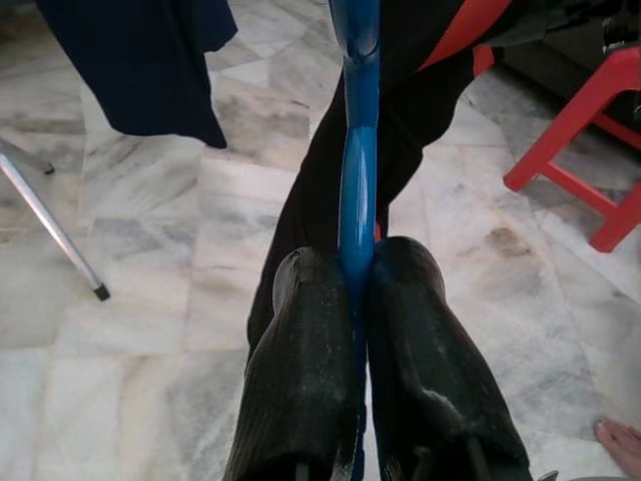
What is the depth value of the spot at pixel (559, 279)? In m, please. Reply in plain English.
Measured from the camera, the spot at pixel (559, 279) is 1.081 m away.

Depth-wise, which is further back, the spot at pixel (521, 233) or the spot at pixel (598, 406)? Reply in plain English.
Of the spot at pixel (521, 233) and the spot at pixel (598, 406), the one with the larger depth is the spot at pixel (521, 233).

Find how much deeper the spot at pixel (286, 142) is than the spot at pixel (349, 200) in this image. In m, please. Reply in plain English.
Subtracting the depth of the spot at pixel (349, 200) from that of the spot at pixel (286, 142) gives 1.164 m.

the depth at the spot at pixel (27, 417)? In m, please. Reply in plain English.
The camera is separated from the spot at pixel (27, 417) by 0.802 m.

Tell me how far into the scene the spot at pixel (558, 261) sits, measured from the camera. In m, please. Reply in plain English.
Looking through the camera, the spot at pixel (558, 261) is about 1.112 m away.

